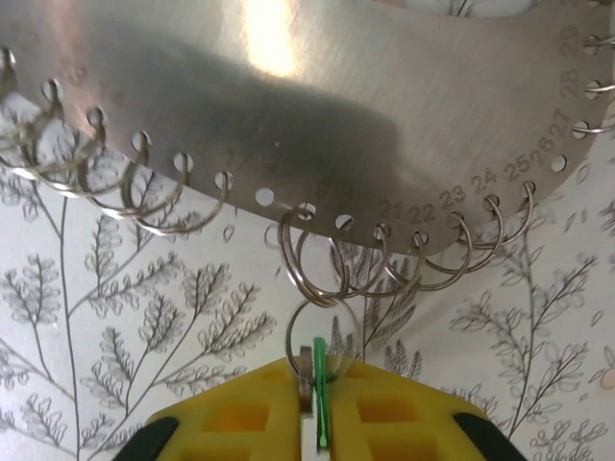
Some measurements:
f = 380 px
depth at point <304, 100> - 3.4 inches
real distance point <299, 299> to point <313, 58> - 2.4 inches
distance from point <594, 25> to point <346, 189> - 2.8 inches
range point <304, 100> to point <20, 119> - 2.4 inches
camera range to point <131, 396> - 4.1 inches
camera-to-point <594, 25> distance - 3.6 inches
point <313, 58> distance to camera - 3.3 inches
